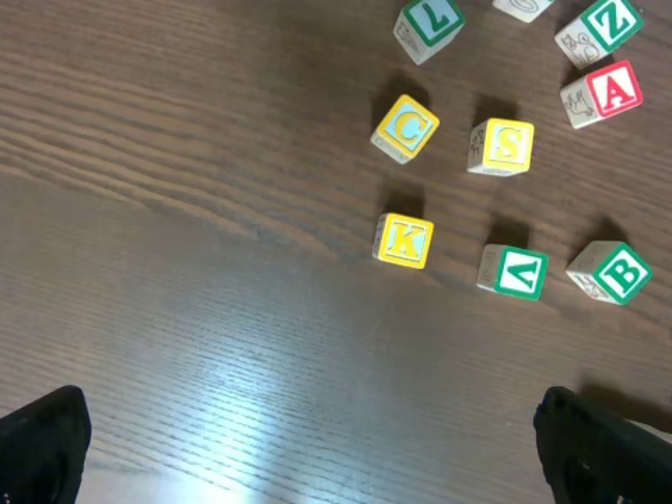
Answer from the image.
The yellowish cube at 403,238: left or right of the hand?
right
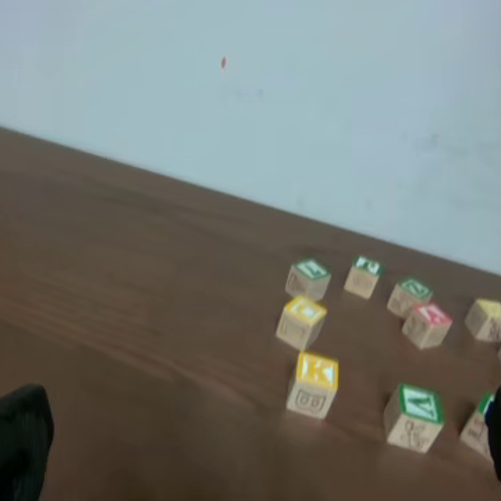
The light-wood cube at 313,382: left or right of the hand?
right
